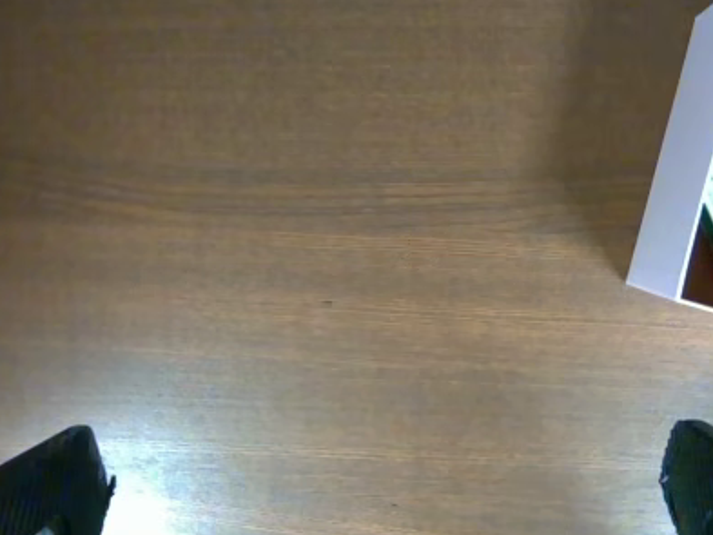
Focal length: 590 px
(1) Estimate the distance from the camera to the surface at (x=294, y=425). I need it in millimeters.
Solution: The surface at (x=294, y=425) sits about 452 mm away.
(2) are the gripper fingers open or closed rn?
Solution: open, spread wide apart
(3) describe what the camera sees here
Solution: A mostly bare brown wood-grain surface with part of a white box-like object at the right edge and dark gripper fingers in the two bottom corners.
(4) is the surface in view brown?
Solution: Yes, it's a brown wood-grain surface.
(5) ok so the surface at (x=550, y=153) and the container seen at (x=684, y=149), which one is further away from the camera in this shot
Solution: It would be the surface at (x=550, y=153).
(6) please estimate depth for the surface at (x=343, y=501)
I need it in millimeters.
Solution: 450 mm, roughly.
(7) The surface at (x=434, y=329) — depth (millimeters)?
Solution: About 429 mm.
